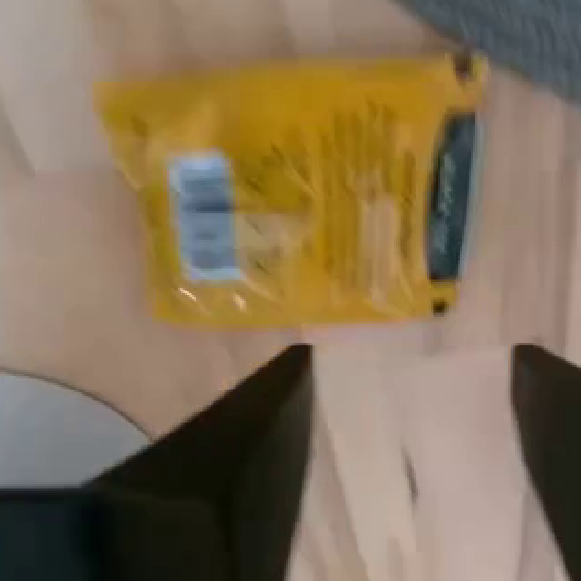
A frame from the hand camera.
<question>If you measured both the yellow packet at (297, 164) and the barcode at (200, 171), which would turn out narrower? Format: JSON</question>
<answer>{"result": "barcode"}</answer>
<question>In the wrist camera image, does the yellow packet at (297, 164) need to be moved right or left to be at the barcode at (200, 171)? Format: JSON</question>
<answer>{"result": "left"}</answer>
